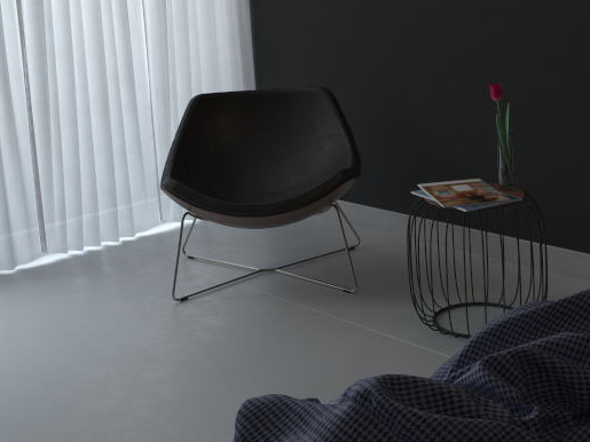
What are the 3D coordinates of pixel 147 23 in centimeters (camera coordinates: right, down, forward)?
(-68, -90, 455)

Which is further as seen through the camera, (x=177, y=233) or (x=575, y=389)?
(x=177, y=233)

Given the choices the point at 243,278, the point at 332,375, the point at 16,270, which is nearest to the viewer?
the point at 332,375

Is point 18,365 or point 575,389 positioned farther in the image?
point 18,365

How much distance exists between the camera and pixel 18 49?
4158 mm

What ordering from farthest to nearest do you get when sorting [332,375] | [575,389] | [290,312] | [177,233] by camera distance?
1. [177,233]
2. [290,312]
3. [332,375]
4. [575,389]

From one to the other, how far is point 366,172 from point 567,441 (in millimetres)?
3053

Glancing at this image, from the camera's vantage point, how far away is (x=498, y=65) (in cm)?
387

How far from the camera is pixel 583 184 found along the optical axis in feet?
12.2

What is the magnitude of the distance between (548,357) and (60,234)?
3.19m

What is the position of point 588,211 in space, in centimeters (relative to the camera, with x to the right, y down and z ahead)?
(106, -4, 373)

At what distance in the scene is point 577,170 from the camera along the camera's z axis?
372cm

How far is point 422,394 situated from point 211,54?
11.5 feet

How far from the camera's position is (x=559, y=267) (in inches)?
153

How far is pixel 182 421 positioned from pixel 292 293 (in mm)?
1039

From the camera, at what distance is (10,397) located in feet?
10.2

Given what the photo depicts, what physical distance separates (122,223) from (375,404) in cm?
334

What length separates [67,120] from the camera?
438cm

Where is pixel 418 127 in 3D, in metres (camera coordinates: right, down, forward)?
(0.52, -0.39, 4.26)

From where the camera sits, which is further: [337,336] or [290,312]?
[290,312]

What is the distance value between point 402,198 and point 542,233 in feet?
2.35

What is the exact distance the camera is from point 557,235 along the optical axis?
386cm

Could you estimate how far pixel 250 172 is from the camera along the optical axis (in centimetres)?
420
